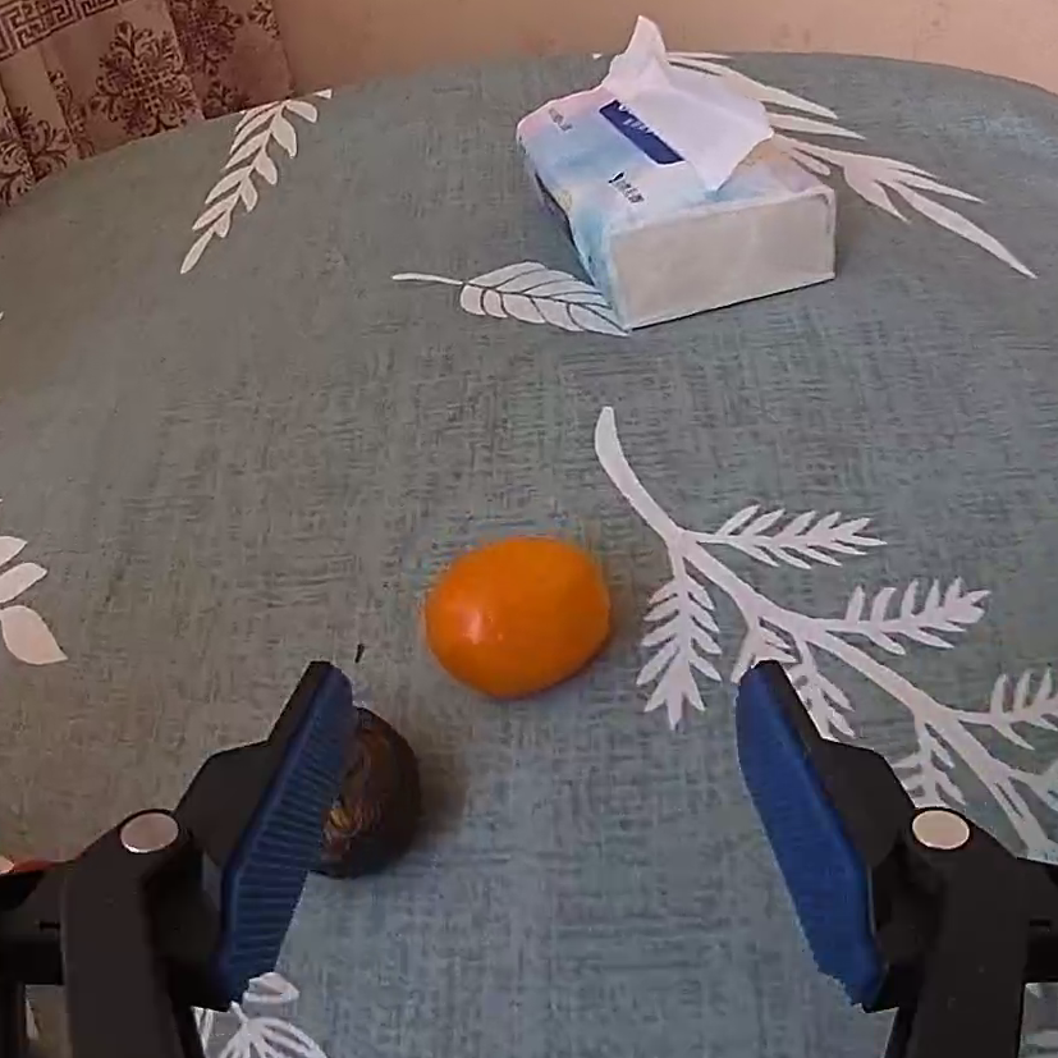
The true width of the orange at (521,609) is 44 mm.
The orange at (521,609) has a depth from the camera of 176 mm.
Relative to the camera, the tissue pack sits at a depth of 257 mm.
